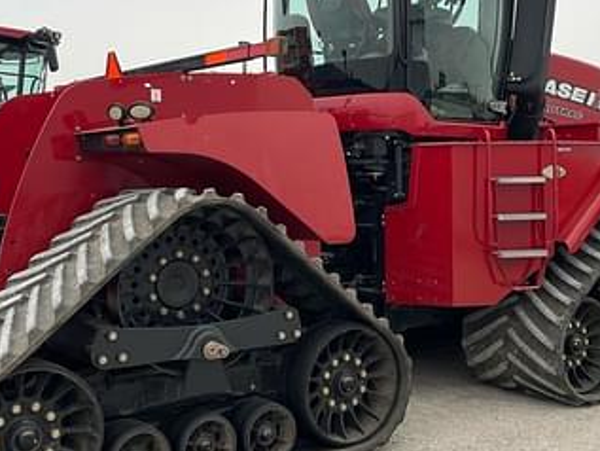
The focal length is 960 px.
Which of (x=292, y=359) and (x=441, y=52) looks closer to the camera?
(x=292, y=359)

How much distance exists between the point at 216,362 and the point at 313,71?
7.87 feet

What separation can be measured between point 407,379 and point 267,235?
3.41 feet

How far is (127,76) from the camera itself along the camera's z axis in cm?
405

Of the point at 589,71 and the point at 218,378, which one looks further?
the point at 589,71

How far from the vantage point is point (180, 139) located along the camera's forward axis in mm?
3987

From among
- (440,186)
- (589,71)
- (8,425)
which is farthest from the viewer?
(589,71)

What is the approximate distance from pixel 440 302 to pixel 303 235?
3.73ft

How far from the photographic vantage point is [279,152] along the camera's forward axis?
4279mm

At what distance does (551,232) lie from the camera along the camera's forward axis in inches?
217

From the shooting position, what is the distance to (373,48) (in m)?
5.53

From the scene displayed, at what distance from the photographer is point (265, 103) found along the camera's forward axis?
4303 mm

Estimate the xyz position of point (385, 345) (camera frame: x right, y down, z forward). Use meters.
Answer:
(0.40, 0.57, 4.50)

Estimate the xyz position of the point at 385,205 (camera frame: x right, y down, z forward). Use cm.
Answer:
(49, -11, 546)

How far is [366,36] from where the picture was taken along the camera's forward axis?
5582mm

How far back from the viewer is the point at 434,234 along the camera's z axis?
521 cm

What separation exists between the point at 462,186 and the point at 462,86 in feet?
2.72

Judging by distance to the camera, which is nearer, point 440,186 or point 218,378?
point 218,378

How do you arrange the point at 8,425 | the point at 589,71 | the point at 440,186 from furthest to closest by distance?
the point at 589,71
the point at 440,186
the point at 8,425

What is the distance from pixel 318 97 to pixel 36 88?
6.43 meters

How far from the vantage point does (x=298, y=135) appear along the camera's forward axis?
14.3 ft

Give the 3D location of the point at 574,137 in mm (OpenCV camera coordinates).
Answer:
(1776, -570, 6157)

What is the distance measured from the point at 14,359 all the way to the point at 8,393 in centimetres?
25
